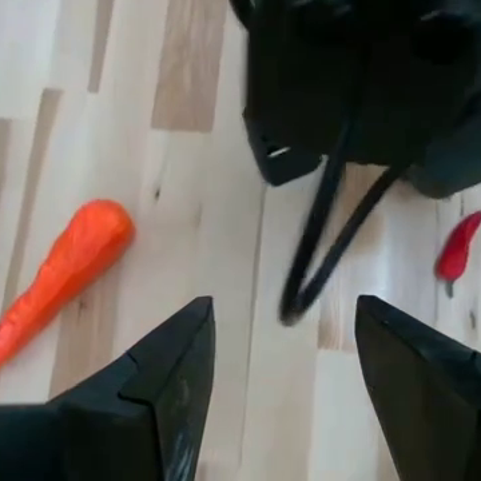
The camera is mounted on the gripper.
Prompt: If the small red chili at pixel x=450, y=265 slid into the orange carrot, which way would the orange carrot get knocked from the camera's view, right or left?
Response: Left

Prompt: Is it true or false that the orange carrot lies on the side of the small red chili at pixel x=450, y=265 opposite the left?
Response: False

